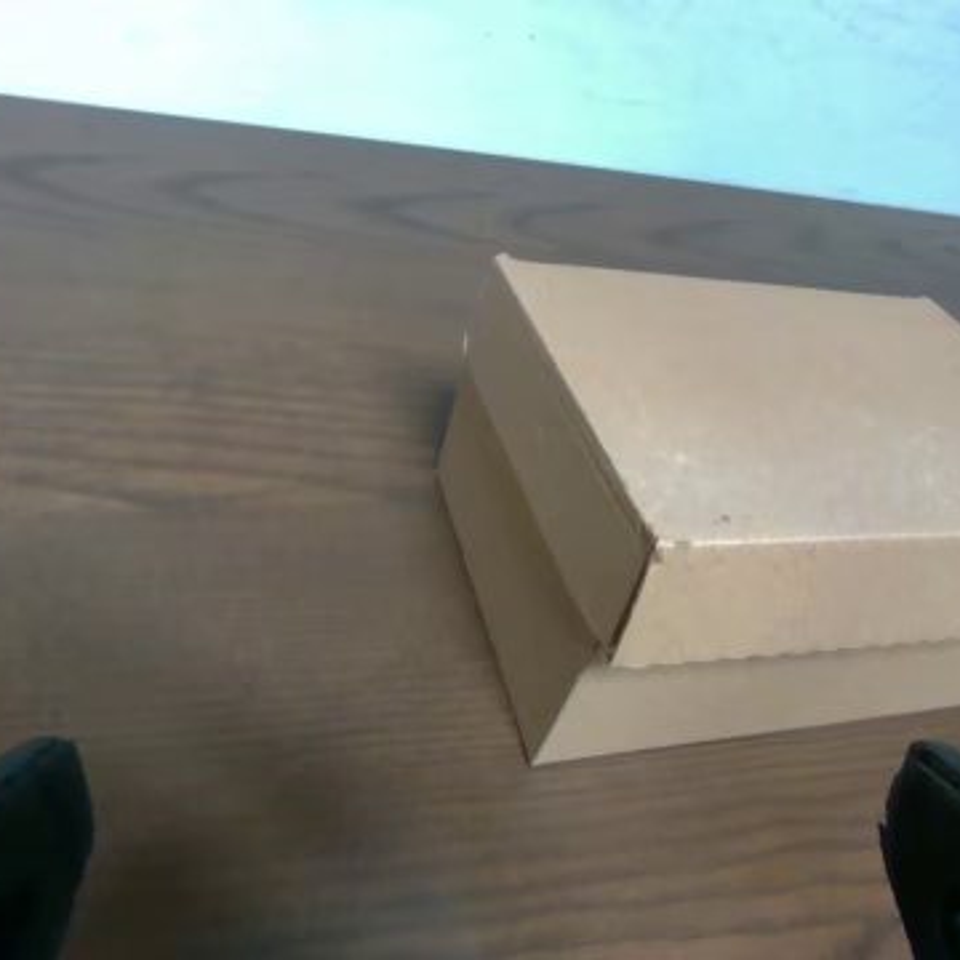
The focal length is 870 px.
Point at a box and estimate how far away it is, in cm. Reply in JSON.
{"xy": [790, 518], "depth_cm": 21.5}
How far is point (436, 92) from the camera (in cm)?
59.0
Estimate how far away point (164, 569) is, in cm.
29.0
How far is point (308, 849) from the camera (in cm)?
23.3
